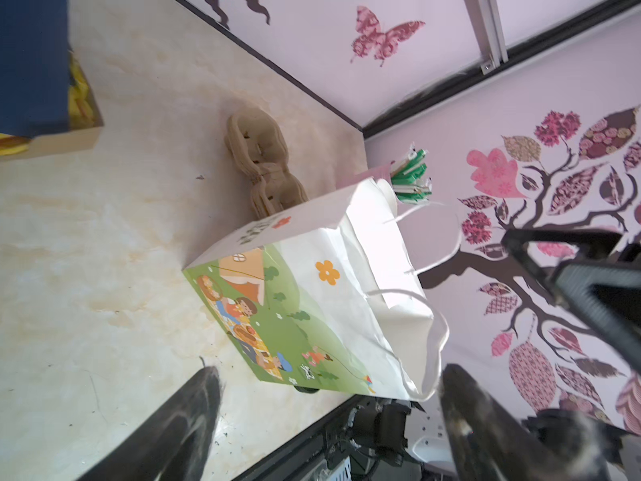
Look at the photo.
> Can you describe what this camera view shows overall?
A white bag with handles and a colourful camping picture sits on a pale, marble-patterned surface, with a brown moulded tray behind it and part of a dark blue and tan box at the left. The wall is decorated with a pink butterfly and a tree with patterned leaves. Dark, blurry parts that look like the gripper's fingers reach in from the edges.
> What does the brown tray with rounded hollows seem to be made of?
Moulded paper pulp or cardboard
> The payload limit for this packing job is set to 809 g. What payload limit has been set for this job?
809 g
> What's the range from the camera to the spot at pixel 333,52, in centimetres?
65.7 centimetres
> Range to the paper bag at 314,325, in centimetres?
29.4 centimetres
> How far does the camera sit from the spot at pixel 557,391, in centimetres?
61.8 centimetres
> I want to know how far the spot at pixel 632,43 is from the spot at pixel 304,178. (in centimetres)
77.7 centimetres
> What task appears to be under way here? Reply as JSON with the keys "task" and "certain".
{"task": "possibly handling the bag or moving items into or out of it", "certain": false}
